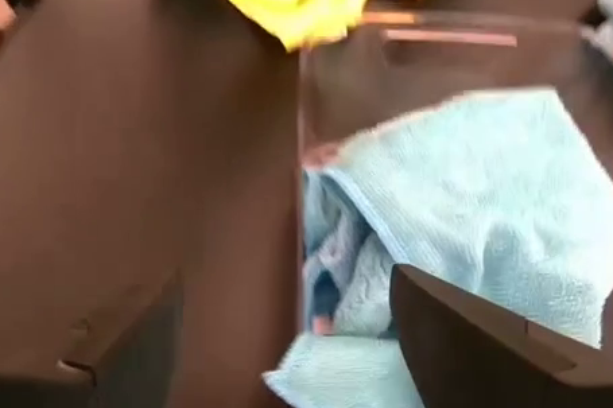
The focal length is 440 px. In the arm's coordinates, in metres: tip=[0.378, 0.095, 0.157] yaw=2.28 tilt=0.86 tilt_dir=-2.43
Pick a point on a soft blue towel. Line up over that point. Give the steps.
Soft blue towel: at (468, 191)
Going straight down, the gripper lands at: (268, 373)
Offset right in the picture ≈ 0.080 m
Offset up in the picture ≈ 0.055 m
Picture right, in the arm's axes = (cos(yaw), sin(yaw)) = (cos(2.28), sin(2.28)) = (-0.651, 0.759)
Picture up, in the arm's axes = (-sin(yaw), cos(yaw)) = (-0.759, -0.651)
Move = offset right × picture right + offset up × picture up = 0.080 × (-0.651, 0.759) + 0.055 × (-0.759, -0.651) = (-0.094, 0.025) m
Target = tip + move = (0.378, 0.095) + (-0.094, 0.025) = (0.284, 0.120) m
Distance to move = √((-0.094)² + 0.025²) = 0.097 m
Lined up before the move (within 0.02 m)? 0.097 ≥ 0.02, so no
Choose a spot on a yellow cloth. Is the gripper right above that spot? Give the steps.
Yellow cloth: at (303, 0)
Going straight down, the gripper lands at: (268, 373)
Offset right in the picture ≈ 0.034 m
Offset up in the picture ≈ 0.286 m
Picture right, in the arm's axes = (cos(yaw), sin(yaw)) = (cos(2.28), sin(2.28)) = (-0.651, 0.759)
Picture up, in the arm's axes = (-sin(yaw), cos(yaw)) = (-0.759, -0.651)
Move = offset right × picture right + offset up × picture up = 0.034 × (-0.651, 0.759) + 0.286 × (-0.759, -0.651) = (-0.239, -0.160) m
Target = tip + move = (0.378, 0.095) + (-0.239, -0.160) = (0.139, -0.065) m
Distance to move = √((-0.239)² + (-0.160)²) = 0.288 m
Lined up (within 0.02 m)? 0.288 ≥ 0.02, so no
